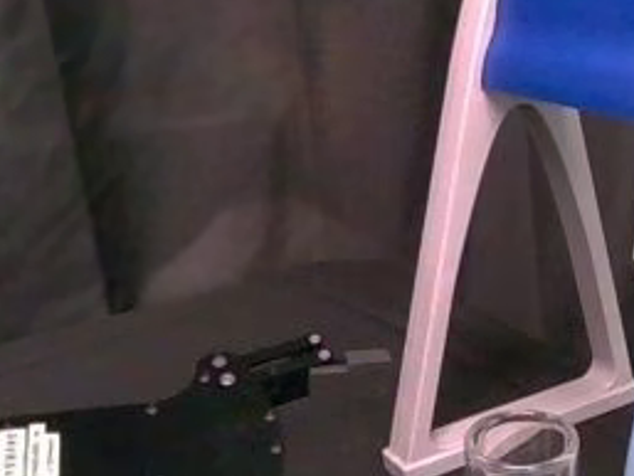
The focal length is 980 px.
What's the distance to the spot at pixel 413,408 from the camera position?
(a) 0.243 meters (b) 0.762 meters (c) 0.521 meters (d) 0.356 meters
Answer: c
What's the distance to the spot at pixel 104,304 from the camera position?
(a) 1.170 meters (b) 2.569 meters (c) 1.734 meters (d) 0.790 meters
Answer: d
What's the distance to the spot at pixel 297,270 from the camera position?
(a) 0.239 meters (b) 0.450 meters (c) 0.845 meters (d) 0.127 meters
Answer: c
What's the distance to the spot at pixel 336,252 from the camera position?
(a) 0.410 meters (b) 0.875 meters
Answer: b
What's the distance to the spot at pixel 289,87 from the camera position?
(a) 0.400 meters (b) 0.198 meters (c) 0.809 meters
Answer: c
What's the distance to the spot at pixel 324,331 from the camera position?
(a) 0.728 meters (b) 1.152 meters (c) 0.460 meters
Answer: a
